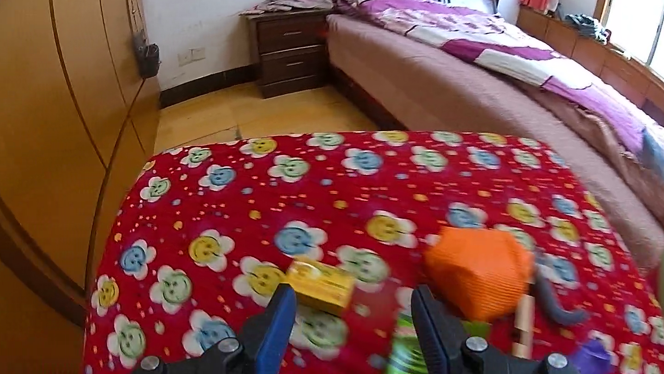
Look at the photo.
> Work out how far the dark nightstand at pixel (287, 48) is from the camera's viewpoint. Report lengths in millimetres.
1342 mm.
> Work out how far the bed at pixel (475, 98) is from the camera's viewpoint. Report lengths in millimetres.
748 mm.
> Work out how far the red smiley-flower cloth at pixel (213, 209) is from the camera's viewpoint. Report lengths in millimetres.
230 mm.
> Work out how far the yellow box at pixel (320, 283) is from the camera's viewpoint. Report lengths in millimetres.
174 mm.
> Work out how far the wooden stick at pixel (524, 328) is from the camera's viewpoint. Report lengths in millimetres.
164 mm.
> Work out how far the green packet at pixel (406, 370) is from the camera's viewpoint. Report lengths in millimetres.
144 mm.
